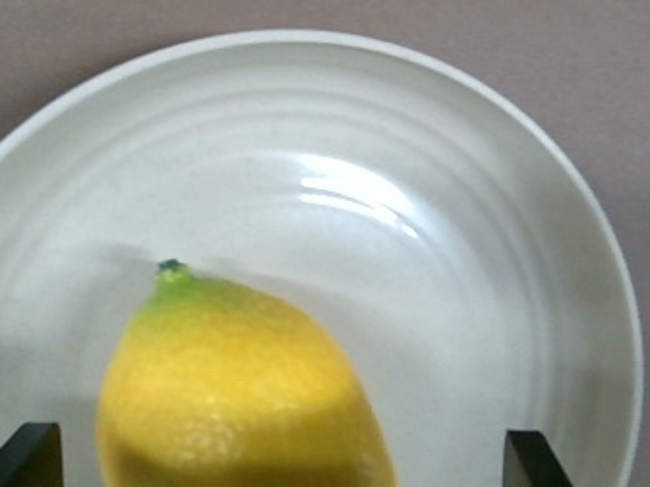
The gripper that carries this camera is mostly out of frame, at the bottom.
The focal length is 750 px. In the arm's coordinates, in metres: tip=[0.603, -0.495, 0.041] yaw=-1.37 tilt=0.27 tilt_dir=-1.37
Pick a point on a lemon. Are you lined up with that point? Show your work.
Lemon: pixel (246, 472)
Going straight down, the gripper lands at: (284, 465)
Error right in the image: about -0.010 m
Error up in the image: about 0.009 m
Image right, in the arm's axes = (cos(yaw), sin(yaw)) = (cos(-1.37), sin(-1.37)) = (0.199, -0.980)
Image up, in the arm's axes = (-sin(yaw), cos(yaw)) = (0.980, 0.199)
Move = error right * image right + error up * image up = -0.010 * (0.199, -0.980) + 0.009 * (0.980, 0.199) = (0.007, 0.012) m
Goal = tip + move = (0.603, -0.495) + (0.007, 0.012) = (0.610, -0.483) m
Length of the move = sqrt(0.007^2 + 0.012^2) = 0.014 m
Lined up (within 0.02 m)? 0.014 < 0.02, so yes
